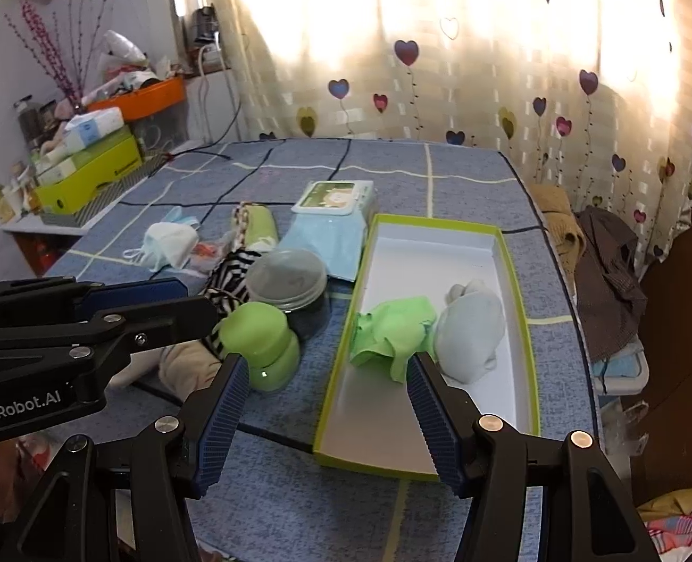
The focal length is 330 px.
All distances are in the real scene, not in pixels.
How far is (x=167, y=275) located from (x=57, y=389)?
34.7cm

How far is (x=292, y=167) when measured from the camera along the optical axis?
590 mm

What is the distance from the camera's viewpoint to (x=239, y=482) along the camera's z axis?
19.6 centimetres

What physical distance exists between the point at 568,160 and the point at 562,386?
27.63 inches

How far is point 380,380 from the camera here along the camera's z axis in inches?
10.18

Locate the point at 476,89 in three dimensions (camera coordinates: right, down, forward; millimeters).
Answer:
(301, -427, 602)

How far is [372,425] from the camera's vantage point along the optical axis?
0.755ft

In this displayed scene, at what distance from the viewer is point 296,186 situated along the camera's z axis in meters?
0.52

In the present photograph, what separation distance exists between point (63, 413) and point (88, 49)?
117.7 cm

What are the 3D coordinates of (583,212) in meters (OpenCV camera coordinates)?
(0.674, -0.185, 0.731)

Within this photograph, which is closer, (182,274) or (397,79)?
(182,274)

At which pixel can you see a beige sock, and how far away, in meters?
(191, 365), 0.227 meters

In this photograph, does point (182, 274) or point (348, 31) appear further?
point (348, 31)

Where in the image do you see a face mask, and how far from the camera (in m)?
(170,240), 0.363 m

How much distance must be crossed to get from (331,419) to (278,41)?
2.506 feet

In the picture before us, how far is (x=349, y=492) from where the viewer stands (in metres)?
0.19

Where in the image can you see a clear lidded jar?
(290, 280)

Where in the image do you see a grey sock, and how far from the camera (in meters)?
[470,333], 0.239 meters

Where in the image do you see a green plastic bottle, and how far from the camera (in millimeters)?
(263, 338), 226 millimeters

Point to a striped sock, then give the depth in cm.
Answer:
(228, 280), 32.2 cm

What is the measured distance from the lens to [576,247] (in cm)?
50.9

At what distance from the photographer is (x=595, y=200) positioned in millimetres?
714

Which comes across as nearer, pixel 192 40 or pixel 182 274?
pixel 182 274
